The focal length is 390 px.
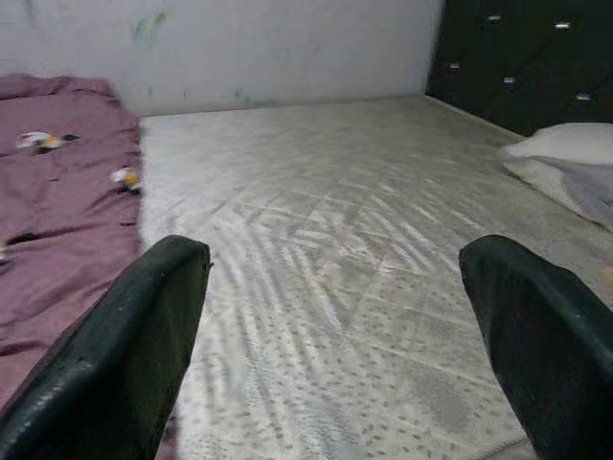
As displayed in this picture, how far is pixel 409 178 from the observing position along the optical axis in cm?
101.5

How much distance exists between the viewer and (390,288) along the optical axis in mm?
661

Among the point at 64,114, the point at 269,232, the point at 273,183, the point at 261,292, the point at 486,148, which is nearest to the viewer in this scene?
the point at 261,292

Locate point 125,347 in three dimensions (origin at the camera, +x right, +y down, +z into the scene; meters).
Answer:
(-0.028, 0.019, 0.060)

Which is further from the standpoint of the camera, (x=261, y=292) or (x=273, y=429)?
(x=261, y=292)

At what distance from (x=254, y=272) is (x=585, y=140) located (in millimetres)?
837

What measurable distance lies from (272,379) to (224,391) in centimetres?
6.2

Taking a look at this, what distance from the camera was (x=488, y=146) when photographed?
1235mm

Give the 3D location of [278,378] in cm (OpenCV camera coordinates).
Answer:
(-3.8, 19.9, 51.2)

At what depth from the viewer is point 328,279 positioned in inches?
26.50

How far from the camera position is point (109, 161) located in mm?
941

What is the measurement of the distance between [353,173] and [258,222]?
0.333 m

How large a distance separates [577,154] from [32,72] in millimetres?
1495

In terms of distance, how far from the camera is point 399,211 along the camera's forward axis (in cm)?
87.2

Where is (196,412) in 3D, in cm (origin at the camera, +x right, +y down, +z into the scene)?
(-13.3, 22.4, 46.8)

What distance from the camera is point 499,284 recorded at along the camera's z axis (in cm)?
8.6

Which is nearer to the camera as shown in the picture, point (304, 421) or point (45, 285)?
point (304, 421)

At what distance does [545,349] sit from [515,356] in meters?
0.010

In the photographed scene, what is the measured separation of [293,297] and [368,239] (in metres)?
0.222

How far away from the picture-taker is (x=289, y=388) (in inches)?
19.67

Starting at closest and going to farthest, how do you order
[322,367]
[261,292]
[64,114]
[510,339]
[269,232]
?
[510,339] → [322,367] → [261,292] → [269,232] → [64,114]

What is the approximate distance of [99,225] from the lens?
0.735 m

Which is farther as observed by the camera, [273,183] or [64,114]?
[64,114]
